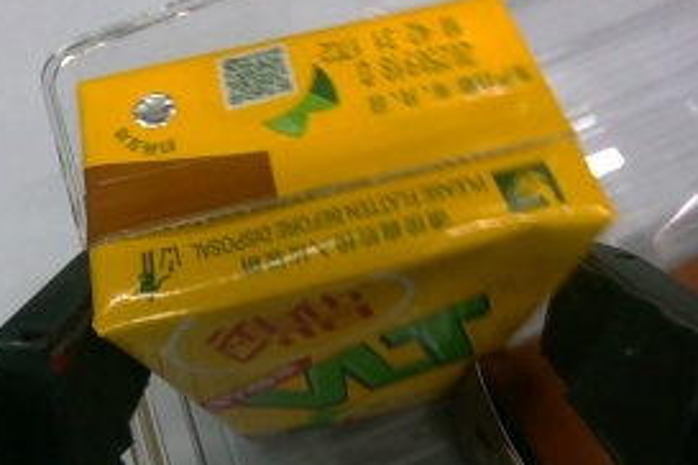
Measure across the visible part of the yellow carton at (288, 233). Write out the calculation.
Physical span ≈ 6.0 cm
Endpoints: (93, 276), (587, 169)
Span in pixels = √((587 - 93)² + (276 - 169)²) = 505 px
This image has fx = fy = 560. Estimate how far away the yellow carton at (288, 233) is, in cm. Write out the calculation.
Distance = focal length × physical span / span in pixels = 560 × 6.0 / 505 = 6.7 cm
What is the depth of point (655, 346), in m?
0.068
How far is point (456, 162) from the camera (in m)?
0.069
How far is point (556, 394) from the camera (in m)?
0.107
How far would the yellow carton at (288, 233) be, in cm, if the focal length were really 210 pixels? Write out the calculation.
Distance = focal length × physical span / span in pixels = 210 × 6.0 / 505 = 2.5 cm
